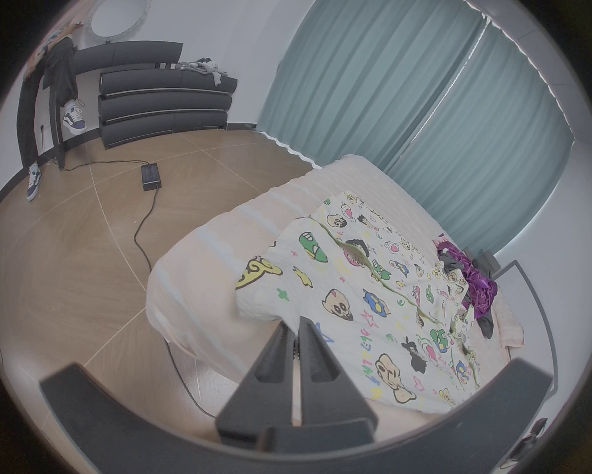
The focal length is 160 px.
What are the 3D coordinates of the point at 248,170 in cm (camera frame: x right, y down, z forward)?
(-35.7, -50.4, 113.0)

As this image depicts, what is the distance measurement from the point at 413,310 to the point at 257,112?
2.264m

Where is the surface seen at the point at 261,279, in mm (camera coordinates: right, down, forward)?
(-25, 31, 113)

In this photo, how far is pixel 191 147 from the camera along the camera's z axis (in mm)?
1008

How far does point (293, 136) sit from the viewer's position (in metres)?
1.710

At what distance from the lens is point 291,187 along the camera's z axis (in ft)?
1.116

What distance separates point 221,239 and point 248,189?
89.3cm

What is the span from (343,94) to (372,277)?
182.3 cm

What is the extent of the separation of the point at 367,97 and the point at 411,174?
865 mm

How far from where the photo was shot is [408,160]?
125.0 centimetres

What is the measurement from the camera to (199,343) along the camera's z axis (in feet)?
0.518

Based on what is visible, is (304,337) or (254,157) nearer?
(304,337)

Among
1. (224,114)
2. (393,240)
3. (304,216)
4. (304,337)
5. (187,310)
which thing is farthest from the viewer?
(224,114)

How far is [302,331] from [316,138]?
6.340 feet

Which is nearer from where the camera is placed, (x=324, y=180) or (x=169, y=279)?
(x=169, y=279)

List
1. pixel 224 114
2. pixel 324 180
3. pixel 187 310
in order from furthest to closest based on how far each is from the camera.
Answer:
pixel 224 114 > pixel 324 180 > pixel 187 310

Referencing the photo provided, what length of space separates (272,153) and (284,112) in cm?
58.2

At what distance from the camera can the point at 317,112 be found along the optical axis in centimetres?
143.9

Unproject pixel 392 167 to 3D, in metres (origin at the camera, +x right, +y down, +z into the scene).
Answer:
(0.952, -0.689, 1.355)

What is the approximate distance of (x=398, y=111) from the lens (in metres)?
1.085

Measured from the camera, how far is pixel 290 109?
1.525 metres

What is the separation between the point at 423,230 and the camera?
0.641m

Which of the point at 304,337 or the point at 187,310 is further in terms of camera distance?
the point at 187,310
